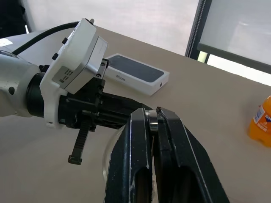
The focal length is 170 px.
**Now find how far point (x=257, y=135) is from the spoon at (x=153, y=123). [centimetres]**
~32.2 cm

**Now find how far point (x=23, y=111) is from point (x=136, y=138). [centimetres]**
~16.3 cm

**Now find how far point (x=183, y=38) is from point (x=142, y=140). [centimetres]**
~80.0 cm

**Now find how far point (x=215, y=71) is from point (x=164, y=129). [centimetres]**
~50.8 cm

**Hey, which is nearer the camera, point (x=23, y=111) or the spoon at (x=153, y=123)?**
The spoon at (x=153, y=123)

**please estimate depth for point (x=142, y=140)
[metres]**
~0.065 m

